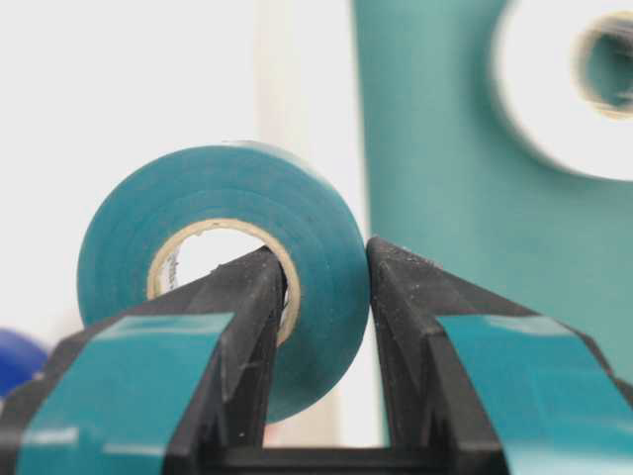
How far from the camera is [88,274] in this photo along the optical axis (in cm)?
14.8

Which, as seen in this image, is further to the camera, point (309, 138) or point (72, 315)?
point (72, 315)

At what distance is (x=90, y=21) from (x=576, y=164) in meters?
0.185

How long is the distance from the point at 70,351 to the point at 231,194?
67mm

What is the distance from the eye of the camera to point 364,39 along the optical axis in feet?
0.763

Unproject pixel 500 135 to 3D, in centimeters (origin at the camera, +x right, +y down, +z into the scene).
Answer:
(7.1, -3.6, 23.2)

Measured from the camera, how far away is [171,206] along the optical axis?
0.468 feet

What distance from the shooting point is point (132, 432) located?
2.55 inches

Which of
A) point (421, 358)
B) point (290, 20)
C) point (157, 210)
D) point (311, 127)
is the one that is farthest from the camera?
point (290, 20)

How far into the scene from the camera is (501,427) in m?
0.065

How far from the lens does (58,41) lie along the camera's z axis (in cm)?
24.1

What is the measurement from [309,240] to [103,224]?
4.8 cm

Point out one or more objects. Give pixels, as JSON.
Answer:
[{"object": "teal tape", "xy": [223, 261]}]

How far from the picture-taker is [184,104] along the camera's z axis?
239mm

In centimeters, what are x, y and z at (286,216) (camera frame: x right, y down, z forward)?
(-0.5, -0.4, 14.2)

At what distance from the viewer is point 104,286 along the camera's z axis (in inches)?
5.81

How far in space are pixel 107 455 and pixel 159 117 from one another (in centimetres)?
19.3

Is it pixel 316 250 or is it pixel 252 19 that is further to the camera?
pixel 252 19
